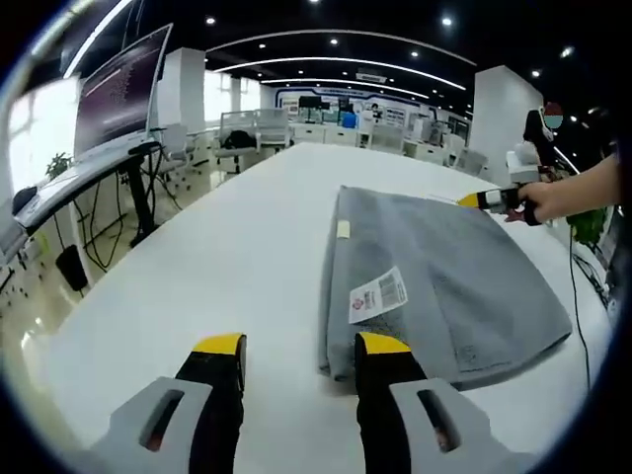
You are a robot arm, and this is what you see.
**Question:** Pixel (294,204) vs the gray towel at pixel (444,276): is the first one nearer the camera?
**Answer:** No

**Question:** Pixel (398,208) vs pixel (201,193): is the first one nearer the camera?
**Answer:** Yes

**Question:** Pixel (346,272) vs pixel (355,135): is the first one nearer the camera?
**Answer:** Yes

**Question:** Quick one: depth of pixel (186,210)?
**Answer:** 297 mm

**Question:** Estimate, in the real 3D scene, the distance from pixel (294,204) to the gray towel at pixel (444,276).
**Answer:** 235 mm

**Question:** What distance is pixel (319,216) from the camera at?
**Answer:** 292 mm

